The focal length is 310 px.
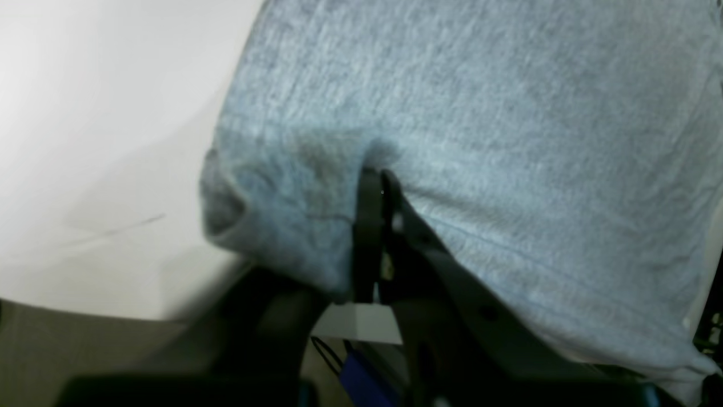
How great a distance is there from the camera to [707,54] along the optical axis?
298 mm

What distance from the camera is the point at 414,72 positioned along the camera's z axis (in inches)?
5.87

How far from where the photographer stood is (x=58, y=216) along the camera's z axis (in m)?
0.107

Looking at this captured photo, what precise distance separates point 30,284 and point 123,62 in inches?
3.31

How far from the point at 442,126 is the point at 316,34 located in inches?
2.92

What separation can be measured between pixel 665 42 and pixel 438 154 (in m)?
0.264

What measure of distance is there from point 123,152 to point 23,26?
43mm

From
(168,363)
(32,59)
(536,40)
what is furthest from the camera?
(536,40)

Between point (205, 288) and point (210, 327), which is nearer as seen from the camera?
point (210, 327)

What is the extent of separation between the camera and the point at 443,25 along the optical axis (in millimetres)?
155

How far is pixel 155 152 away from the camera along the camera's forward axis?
115 mm

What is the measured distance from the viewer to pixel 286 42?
0.123 metres

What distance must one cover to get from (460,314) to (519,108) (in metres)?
0.162

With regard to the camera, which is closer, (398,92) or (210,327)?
(210,327)

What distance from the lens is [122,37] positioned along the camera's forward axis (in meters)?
0.104

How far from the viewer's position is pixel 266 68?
4.75 inches

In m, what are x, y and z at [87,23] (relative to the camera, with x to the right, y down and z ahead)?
(-0.087, -0.057, 0.099)

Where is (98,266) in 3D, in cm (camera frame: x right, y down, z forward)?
(-9.8, 2.4, 11.6)

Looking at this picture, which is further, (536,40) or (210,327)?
(536,40)

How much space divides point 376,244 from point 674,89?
0.346 meters

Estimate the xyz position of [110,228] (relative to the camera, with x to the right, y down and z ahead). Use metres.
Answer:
(-0.092, 0.009, 0.115)

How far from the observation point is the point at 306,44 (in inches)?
4.87

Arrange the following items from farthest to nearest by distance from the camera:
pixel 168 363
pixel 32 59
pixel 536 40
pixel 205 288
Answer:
1. pixel 536 40
2. pixel 205 288
3. pixel 32 59
4. pixel 168 363
